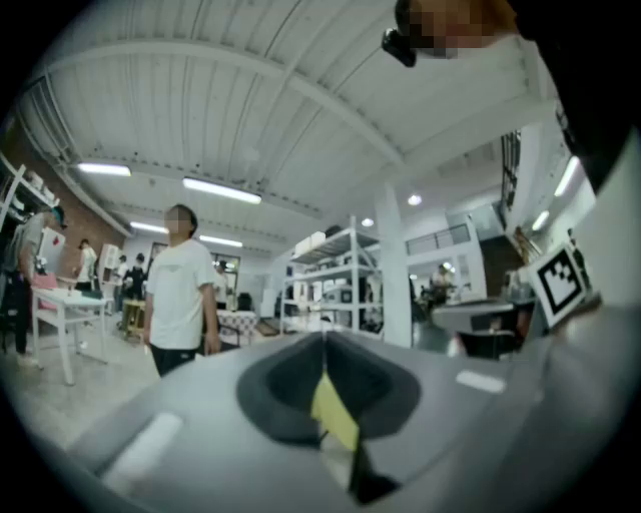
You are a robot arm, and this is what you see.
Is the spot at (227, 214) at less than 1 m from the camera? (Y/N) N
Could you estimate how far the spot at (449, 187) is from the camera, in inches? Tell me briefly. The camera sees the spot at (449, 187) at a depth of 186.7 in.
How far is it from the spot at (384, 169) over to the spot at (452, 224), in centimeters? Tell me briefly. Taking depth into account, the spot at (384, 169) and the spot at (452, 224) are 554.6 cm apart.
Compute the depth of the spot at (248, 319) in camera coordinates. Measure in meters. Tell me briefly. The spot at (248, 319) lies at roughly 2.048 m from the camera.
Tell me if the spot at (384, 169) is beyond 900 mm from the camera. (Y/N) Y
